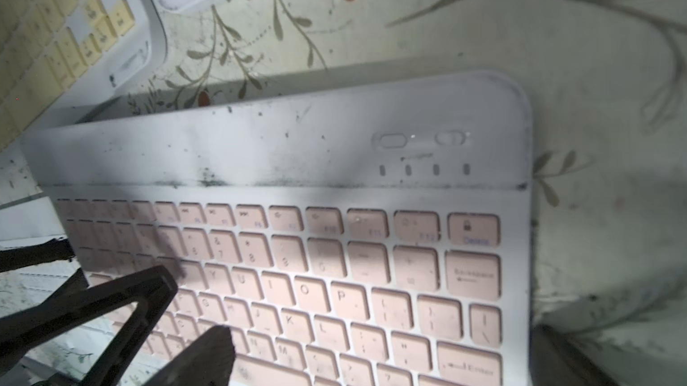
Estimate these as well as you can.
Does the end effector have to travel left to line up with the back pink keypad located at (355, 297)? yep
